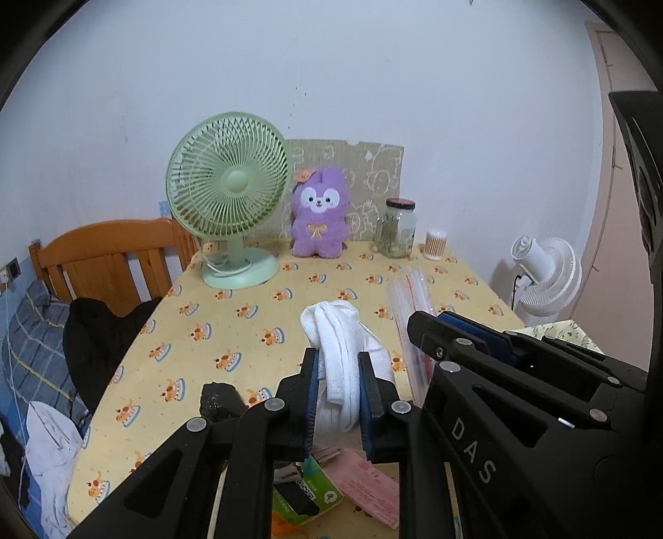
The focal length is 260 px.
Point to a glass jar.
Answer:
[396, 228]

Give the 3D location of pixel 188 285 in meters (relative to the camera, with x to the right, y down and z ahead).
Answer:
(-0.314, -0.011, 0.485)

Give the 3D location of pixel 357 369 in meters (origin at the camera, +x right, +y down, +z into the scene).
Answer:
(0.009, 0.032, 0.101)

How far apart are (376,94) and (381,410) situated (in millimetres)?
709

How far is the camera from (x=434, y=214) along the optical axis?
0.707 meters

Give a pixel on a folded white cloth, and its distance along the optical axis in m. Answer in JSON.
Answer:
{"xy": [340, 332], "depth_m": 0.112}

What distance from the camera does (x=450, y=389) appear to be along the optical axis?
0.061 metres

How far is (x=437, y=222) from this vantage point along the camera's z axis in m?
0.721

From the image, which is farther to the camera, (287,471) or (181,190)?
(181,190)

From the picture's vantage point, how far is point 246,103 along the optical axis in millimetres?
490

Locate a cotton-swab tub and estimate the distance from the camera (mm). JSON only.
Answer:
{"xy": [435, 245], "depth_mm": 620}

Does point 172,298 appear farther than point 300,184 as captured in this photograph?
No

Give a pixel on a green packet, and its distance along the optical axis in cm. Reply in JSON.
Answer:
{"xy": [303, 498], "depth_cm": 15.8}

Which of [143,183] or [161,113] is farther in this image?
[143,183]

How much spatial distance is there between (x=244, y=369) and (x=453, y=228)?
72.1 cm

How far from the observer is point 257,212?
0.414m

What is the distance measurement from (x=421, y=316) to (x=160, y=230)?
0.740 m

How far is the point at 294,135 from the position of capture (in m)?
0.558

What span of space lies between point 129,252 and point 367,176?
0.773m

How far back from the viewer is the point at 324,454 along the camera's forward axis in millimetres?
206

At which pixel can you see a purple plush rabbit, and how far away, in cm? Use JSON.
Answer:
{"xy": [318, 216], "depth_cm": 57.1}

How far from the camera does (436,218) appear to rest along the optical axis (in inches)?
28.17

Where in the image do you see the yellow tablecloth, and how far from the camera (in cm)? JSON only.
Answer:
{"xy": [232, 315], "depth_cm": 40.9}
